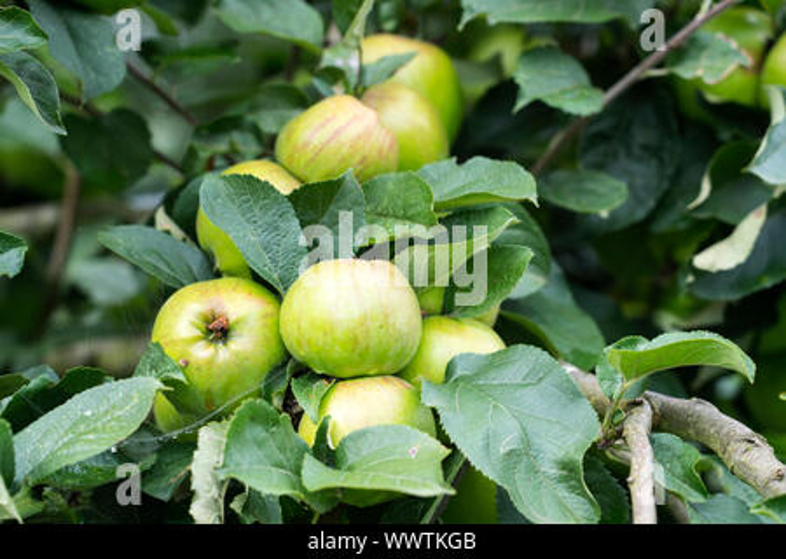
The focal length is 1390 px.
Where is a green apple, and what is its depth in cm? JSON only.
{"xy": [220, 338], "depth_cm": 73.3}
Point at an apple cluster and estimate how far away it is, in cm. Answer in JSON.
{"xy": [330, 294], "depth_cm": 70.7}
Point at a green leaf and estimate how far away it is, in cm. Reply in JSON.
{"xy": [521, 428], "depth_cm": 69.2}
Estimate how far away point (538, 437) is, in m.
0.69
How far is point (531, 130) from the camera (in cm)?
105.2
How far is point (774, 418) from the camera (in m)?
1.02
